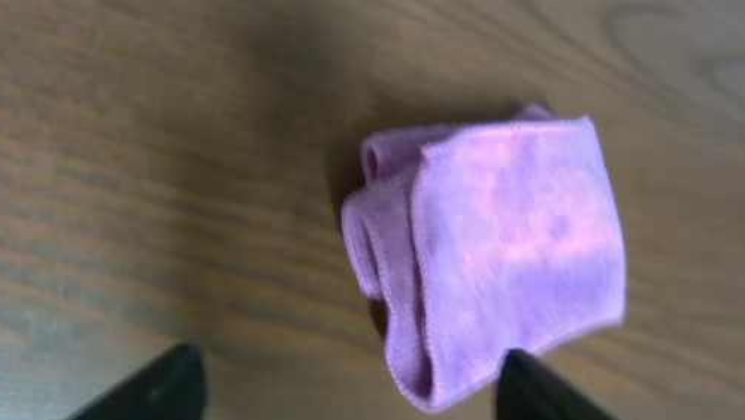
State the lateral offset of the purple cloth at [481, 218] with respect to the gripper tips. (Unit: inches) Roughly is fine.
right by 2
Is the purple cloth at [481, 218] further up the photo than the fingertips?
yes
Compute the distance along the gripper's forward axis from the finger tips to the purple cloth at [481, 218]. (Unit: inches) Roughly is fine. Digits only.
5
